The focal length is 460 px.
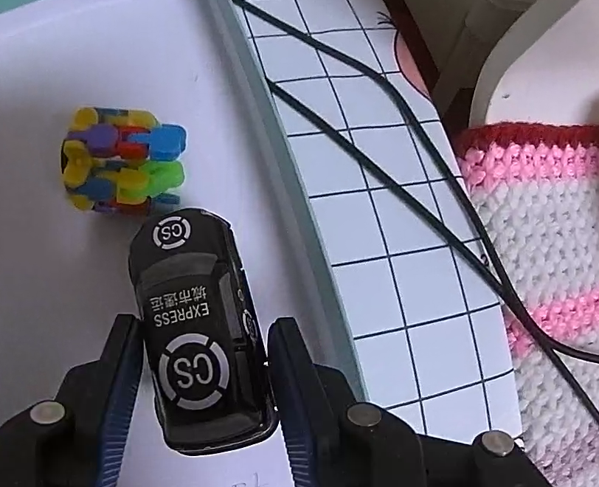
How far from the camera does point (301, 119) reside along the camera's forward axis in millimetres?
194

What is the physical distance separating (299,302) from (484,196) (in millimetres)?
101

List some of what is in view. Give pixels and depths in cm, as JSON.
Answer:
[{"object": "toy car", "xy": [203, 339], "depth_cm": 10.3}, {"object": "teal-rimmed tray", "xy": [284, 161], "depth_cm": 15.6}]

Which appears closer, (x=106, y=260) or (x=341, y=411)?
(x=341, y=411)

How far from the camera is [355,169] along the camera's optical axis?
190 mm

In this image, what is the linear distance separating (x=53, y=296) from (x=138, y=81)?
101 millimetres

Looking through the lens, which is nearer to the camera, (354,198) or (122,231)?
(122,231)

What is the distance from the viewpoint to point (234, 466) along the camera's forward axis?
0.481ft

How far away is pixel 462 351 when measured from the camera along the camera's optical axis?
173 millimetres

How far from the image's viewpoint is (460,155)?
20.3 centimetres

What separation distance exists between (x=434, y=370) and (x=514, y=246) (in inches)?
2.81

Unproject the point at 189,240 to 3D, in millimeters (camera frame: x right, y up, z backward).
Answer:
(-29, 1, -119)

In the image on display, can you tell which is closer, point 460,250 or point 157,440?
point 157,440

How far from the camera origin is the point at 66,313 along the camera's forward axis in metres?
0.15

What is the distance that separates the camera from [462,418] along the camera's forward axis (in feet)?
0.54

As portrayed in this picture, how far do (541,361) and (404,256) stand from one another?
0.09 meters

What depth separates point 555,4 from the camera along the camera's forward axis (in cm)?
13.1

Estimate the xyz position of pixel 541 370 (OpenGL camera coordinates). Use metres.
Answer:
(0.114, -0.058, -0.183)
